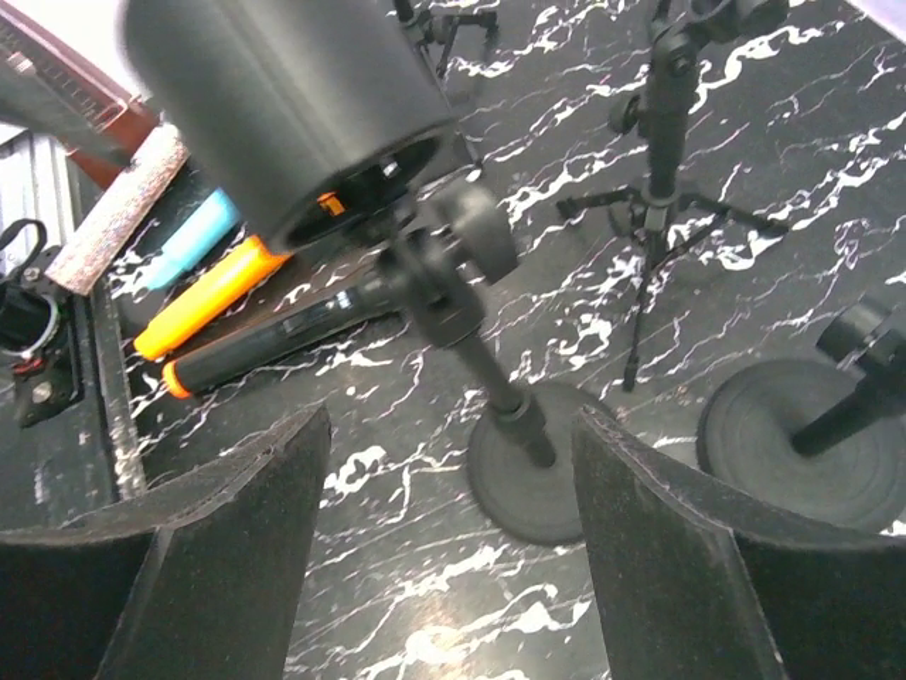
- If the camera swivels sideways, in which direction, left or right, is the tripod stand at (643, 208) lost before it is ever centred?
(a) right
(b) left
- (b)
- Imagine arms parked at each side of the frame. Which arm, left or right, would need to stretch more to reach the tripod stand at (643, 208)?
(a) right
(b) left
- (b)
